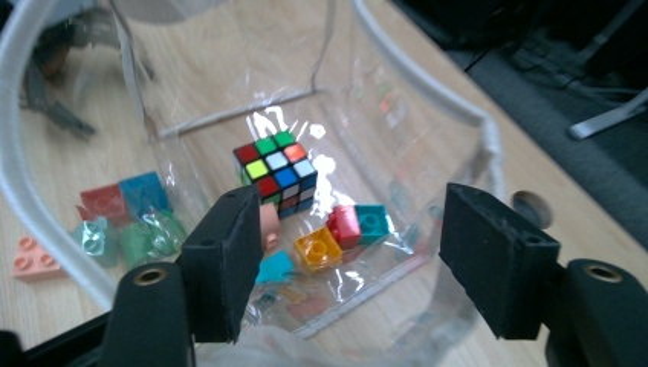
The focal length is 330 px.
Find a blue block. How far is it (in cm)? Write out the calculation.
Location: (142, 190)
Edge pixels: (138, 176), (148, 211)
Size in the image = sqrt((148 - 138)^2 + (211 - 176)^2) = 36 px
Physical size: about 3.2 cm
Depth = focal length * physical size / size in the image = 330 * 3.2 / 36 = 29.3 cm
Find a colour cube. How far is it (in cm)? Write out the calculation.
Location: (275, 165)
Edge pixels: (263, 137), (294, 213)
Size in the image = sqrt((294 - 263)^2 + (213 - 137)^2) = 82 px
Physical size: about 7.5 cm
Depth = focal length * physical size / size in the image = 330 * 7.5 / 82 = 30.2 cm
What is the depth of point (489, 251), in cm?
7.6
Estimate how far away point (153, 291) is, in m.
0.06
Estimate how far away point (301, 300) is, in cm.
28.3
